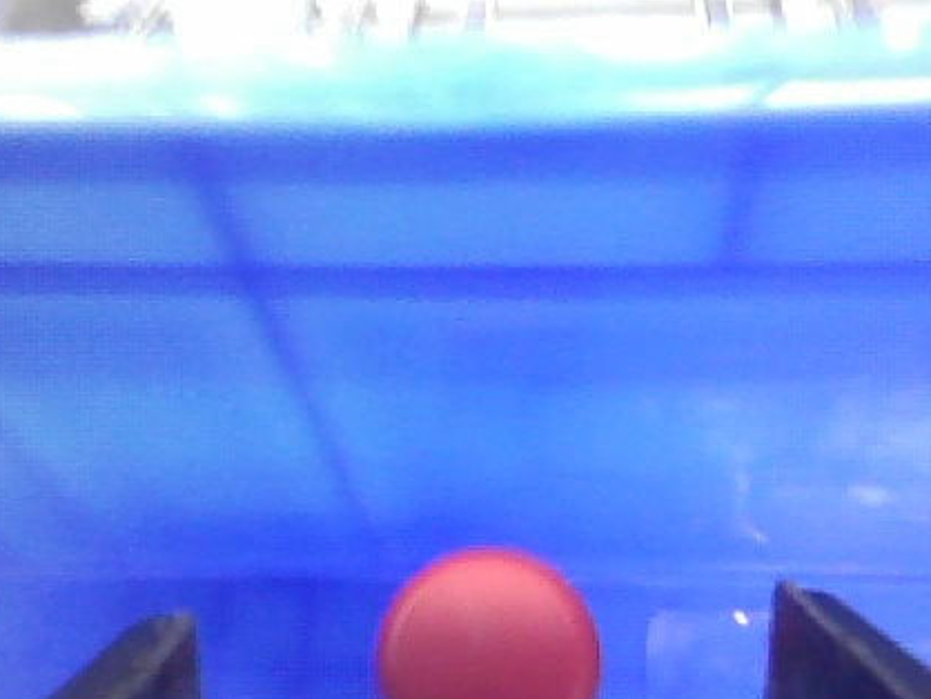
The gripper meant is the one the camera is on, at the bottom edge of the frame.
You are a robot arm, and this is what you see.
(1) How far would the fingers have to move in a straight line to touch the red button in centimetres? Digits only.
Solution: 6.6
